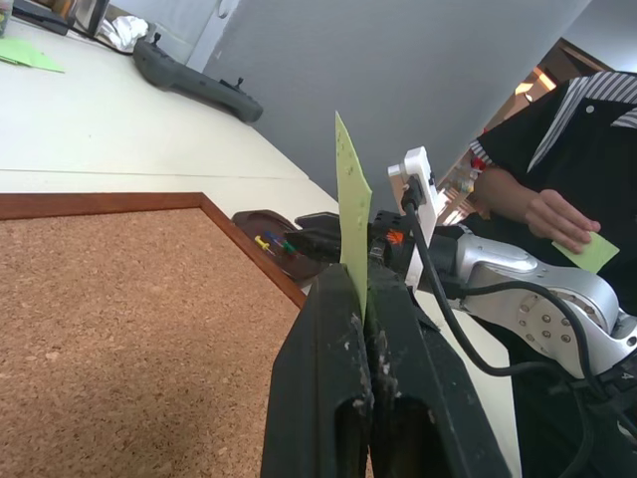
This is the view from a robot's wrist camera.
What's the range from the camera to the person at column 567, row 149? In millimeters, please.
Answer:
745mm
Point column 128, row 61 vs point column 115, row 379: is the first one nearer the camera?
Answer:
no
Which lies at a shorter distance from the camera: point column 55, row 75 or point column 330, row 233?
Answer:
point column 330, row 233
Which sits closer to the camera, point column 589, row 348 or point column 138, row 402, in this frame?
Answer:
point column 138, row 402
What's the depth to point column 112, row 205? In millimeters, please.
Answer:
248mm
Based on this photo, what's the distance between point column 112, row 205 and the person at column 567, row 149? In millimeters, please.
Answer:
808mm
